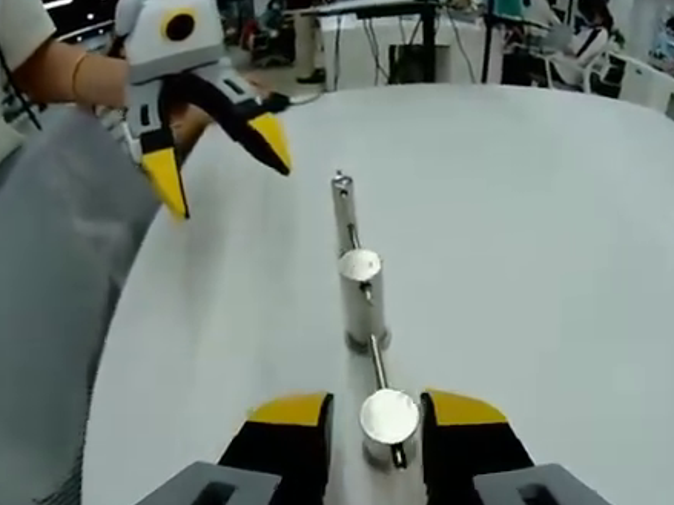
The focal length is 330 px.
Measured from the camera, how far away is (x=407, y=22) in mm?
1648

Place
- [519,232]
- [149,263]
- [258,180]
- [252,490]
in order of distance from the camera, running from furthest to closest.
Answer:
[258,180] > [149,263] > [519,232] > [252,490]

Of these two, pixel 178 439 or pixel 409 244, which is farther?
pixel 409 244

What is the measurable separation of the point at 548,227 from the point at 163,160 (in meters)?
0.297

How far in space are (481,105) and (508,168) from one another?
0.706ft

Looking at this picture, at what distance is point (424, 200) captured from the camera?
0.920 ft

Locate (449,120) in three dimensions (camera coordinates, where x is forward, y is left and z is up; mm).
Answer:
(409, -154, 186)

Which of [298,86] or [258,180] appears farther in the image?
[298,86]

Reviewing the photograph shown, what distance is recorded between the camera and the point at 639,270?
18.6 centimetres

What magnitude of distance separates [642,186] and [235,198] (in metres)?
0.492

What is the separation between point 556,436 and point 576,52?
2.342 metres

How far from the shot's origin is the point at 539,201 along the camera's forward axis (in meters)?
0.264

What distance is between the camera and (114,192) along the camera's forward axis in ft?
0.946

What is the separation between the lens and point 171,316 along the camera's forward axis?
0.215 metres

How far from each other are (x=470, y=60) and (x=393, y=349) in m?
2.088

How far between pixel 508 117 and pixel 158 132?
465 mm

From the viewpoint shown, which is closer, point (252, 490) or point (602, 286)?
point (252, 490)

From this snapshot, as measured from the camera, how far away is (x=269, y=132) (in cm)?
20.4

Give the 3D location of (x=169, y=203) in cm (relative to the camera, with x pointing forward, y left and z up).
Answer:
(16.9, 9.7, 2.8)

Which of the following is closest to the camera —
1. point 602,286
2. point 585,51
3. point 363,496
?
point 363,496

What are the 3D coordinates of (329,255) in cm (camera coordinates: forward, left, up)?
(24.3, 0.6, -0.2)

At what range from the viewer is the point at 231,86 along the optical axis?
0.708ft

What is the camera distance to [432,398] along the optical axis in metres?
0.097
